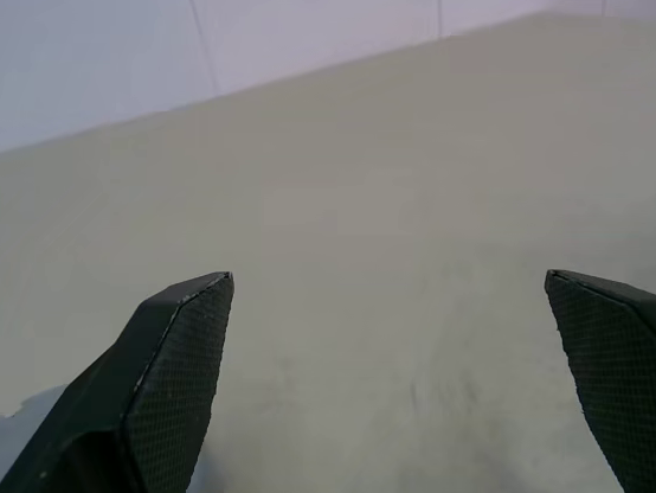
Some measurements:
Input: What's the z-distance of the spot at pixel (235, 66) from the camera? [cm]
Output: About 66.6 centimeters from the camera.
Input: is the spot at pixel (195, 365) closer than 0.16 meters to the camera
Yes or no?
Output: yes
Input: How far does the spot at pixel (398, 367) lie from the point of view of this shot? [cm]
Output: Maybe 18.8 centimeters.
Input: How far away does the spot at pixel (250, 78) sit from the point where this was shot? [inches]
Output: Somewhere near 26.8 inches.
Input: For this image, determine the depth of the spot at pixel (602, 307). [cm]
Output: Close to 8.1 centimeters.
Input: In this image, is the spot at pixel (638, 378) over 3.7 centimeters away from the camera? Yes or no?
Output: yes
